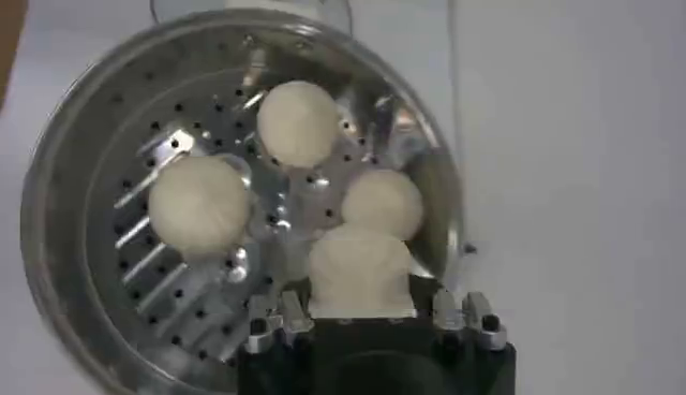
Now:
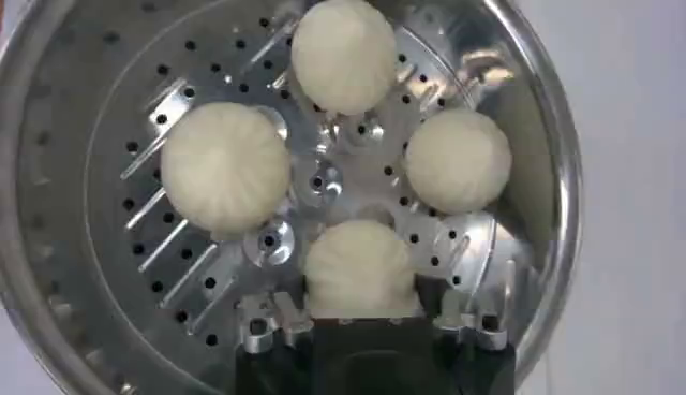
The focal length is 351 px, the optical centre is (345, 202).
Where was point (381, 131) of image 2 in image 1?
[325, 182]
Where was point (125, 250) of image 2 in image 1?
[113, 264]
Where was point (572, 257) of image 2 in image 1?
[454, 285]
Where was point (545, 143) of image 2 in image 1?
[442, 199]
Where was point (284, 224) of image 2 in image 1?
[242, 251]
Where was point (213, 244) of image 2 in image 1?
[183, 263]
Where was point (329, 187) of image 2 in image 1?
[279, 223]
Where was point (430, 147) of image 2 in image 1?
[359, 197]
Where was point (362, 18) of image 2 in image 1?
[311, 101]
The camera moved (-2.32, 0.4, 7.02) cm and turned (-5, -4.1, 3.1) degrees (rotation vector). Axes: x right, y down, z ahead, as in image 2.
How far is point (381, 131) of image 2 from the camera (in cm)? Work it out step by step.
Match in image 1: (325, 182)
Lens distortion: small
Corrected for the turn = (325, 182) rotated by (5, 4.1, -3.1) degrees = (348, 152)
Parallax in x = 348 − 381 = -33 px
Pixels from centre = 348 − 345 = 3 px
Depth = (focal length × move right − pixels from centre × move ahead) / parallax = (351 × (-2.32) − 3 × 7.02) / (-33) = (-814.32 − 21.06) / (-33) = -835.38 / (-33) = 25.3 cm
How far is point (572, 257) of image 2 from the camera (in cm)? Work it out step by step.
Match in image 1: (454, 285)
Lens distortion: small
Corrected for the turn = (454, 285) rotated by (5, 4.1, -3.1) degrees = (484, 248)
Parallax in x = 484 − 572 = -88 px
Pixels from centre = 484 − 345 = 139 px
Depth = (focal length × move right − pixels from centre × move ahead) / parallax = (351 × (-2.32) − 139 × 7.02) / (-88) = (-814.32 − 975.78) / (-88) = -1790.1 / (-88) = 20.3 cm
